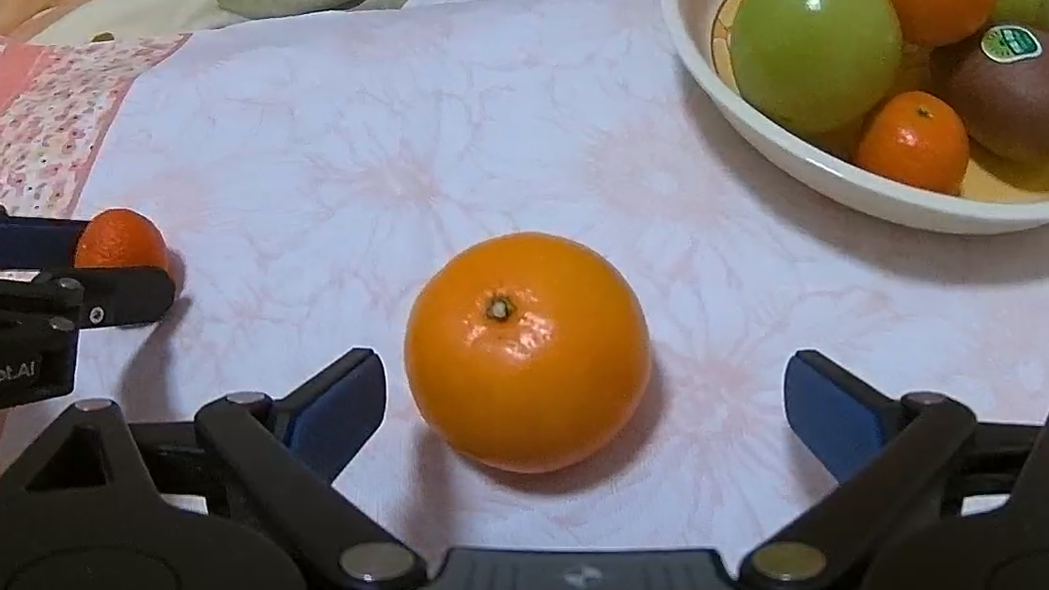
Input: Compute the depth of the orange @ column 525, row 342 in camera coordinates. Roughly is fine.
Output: I'd say 15 cm.
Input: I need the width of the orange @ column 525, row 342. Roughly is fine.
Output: Approximately 6 cm.
